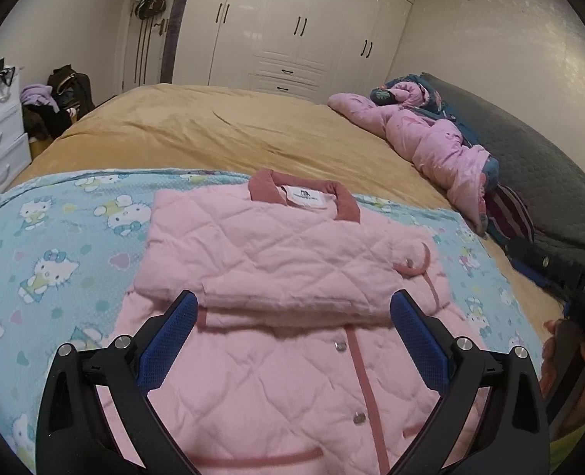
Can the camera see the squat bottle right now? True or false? False.
Do you have the tan sheet in sight? True or false? True.
I want to know how far point (x=153, y=66) is from the camera. Reply in plain English. Close to 1790mm.
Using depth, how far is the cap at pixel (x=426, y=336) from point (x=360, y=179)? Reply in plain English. I can't find the cap in this picture.
